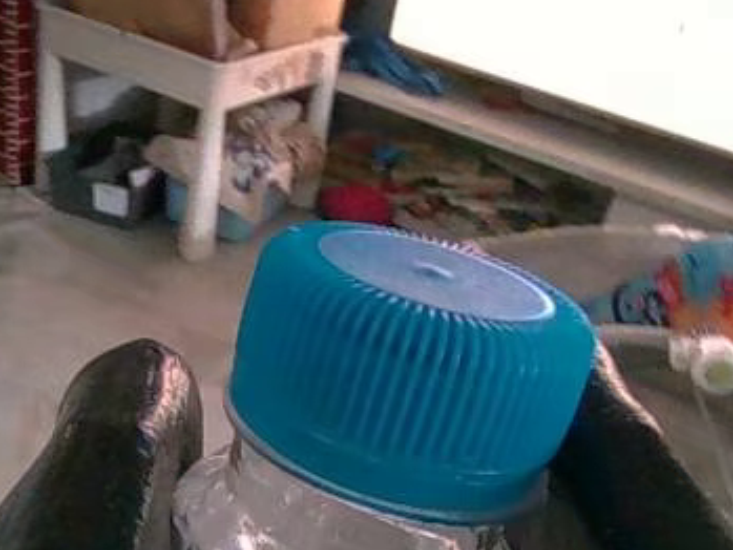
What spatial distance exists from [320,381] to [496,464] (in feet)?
0.05

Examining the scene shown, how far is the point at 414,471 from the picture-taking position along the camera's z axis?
66 mm

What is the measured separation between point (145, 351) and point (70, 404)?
0.01 m

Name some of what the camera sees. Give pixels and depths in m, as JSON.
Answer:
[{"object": "ribbed blue cap", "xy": [410, 362], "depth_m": 0.064}]

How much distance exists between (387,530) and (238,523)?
0.01m

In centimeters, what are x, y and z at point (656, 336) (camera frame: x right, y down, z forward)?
(39.4, 8.7, 120.9)

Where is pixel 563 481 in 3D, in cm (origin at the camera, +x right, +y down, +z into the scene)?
(1.7, 1.8, 7.6)

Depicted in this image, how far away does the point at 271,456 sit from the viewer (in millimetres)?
71

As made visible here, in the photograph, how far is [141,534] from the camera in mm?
60

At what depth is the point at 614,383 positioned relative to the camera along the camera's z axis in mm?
90

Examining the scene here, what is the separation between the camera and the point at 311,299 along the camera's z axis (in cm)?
6.8

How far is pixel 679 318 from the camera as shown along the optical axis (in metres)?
1.43

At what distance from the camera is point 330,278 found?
0.07 meters

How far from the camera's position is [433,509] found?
68 millimetres
